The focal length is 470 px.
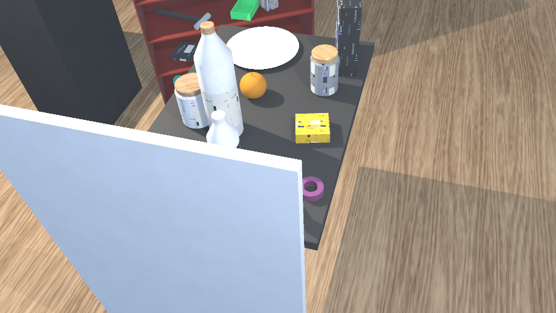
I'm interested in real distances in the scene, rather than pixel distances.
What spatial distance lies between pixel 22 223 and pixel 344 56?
1503 millimetres

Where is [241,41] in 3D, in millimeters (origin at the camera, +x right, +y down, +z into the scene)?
(-116, -365, 1485)

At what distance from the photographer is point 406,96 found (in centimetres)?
233.3

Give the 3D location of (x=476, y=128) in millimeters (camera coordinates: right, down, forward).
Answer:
(919, -128, 2152)

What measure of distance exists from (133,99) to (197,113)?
1.375m

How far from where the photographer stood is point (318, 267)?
171.5cm

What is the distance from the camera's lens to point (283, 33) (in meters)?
1.496

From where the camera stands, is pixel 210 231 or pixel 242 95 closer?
pixel 210 231

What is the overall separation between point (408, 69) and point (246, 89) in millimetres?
1478

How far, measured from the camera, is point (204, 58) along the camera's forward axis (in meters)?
1.022

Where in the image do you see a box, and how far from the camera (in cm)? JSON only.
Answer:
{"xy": [348, 35], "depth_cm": 124.9}

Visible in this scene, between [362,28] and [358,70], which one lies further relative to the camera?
[362,28]

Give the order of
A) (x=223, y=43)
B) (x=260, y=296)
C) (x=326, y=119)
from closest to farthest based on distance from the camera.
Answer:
1. (x=260, y=296)
2. (x=223, y=43)
3. (x=326, y=119)

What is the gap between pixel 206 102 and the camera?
111.5 centimetres

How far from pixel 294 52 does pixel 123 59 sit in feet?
3.947

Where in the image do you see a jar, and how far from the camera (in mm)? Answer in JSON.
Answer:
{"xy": [190, 101], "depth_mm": 1158}

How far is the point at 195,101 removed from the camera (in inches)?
45.69

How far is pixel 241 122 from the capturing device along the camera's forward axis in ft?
3.908

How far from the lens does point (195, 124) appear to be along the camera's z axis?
1.215 m
